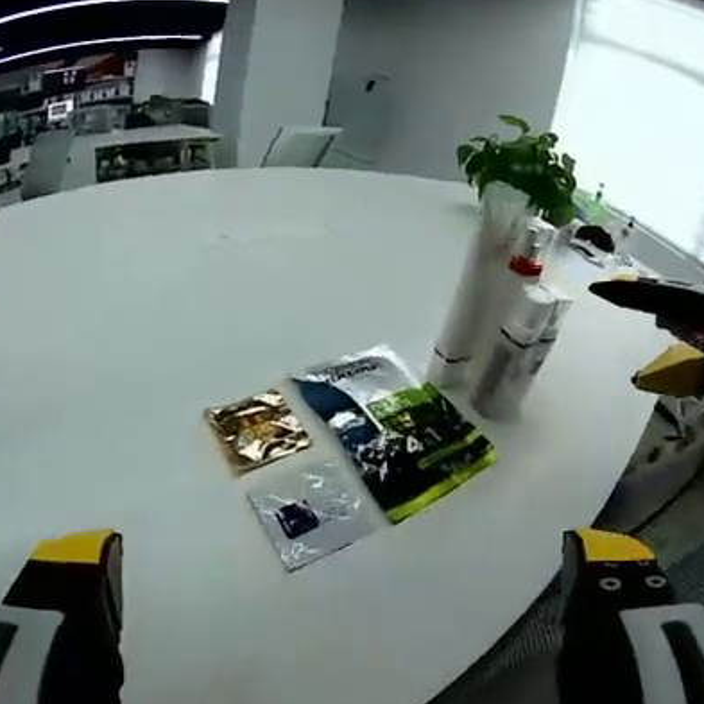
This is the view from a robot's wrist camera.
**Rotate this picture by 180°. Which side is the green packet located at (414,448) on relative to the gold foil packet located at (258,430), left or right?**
left

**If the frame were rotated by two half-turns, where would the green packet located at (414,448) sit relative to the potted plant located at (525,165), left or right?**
left

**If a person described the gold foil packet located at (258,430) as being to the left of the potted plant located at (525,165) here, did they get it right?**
yes

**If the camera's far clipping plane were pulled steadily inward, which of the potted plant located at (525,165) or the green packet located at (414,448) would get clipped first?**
the potted plant

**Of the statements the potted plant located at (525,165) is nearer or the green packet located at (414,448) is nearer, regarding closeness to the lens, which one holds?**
the green packet is nearer

